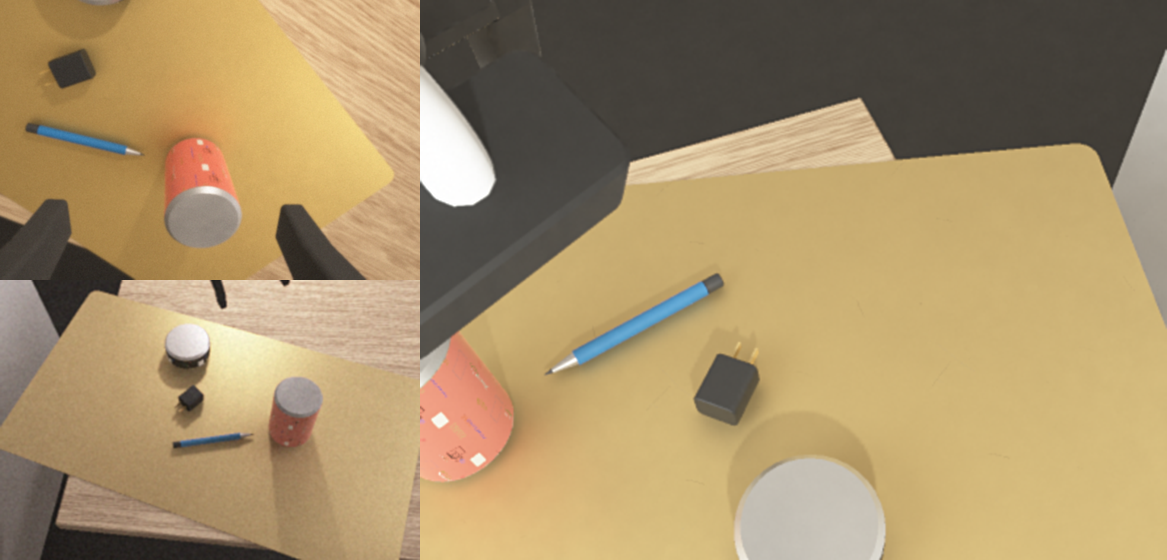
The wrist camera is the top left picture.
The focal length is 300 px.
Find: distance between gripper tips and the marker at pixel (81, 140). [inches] Roughly 10.2 in.
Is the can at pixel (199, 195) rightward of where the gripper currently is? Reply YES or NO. YES
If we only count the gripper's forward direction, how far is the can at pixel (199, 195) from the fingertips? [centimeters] 12.9 cm in the pointing direction.
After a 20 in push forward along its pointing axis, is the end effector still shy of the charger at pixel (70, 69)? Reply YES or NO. NO
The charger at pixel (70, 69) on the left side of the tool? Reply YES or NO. YES
